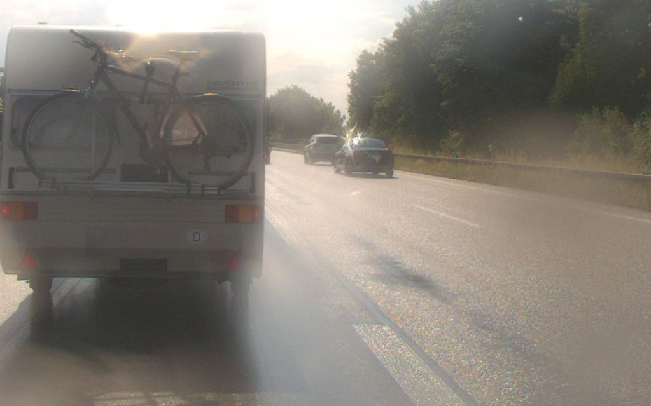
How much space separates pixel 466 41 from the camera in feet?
159

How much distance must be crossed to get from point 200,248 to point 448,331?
2056mm

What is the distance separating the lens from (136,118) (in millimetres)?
7676

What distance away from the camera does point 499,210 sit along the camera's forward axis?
22.8 m

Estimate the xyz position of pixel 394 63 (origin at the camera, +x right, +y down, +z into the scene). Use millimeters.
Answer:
(4399, -8503, 66126)

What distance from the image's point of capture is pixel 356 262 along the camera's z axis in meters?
12.7

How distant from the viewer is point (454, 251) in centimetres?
1432

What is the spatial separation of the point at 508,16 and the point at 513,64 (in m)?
2.74

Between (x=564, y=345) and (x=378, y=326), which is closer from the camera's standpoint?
(x=564, y=345)

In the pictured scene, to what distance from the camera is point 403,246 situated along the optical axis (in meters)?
14.8

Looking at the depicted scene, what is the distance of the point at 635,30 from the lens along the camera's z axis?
148ft

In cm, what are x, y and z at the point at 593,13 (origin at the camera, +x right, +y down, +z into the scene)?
(1134, -770, 4444)

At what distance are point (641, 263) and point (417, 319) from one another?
18.0 ft

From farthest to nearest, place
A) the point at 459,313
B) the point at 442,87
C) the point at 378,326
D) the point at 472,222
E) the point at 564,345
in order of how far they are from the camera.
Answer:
the point at 442,87
the point at 472,222
the point at 459,313
the point at 378,326
the point at 564,345

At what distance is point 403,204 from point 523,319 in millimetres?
14790

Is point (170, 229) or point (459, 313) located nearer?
point (170, 229)

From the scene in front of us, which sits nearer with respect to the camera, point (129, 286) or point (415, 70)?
point (129, 286)

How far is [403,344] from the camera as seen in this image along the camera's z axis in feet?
25.2

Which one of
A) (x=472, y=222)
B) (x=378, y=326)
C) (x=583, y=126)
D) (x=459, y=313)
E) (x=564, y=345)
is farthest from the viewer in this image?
(x=583, y=126)

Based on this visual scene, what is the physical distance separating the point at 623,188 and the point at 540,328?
724 inches

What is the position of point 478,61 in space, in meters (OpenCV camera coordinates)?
(7.22, -6.39, 49.13)

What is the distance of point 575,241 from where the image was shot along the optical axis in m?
16.1

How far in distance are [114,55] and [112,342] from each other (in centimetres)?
211
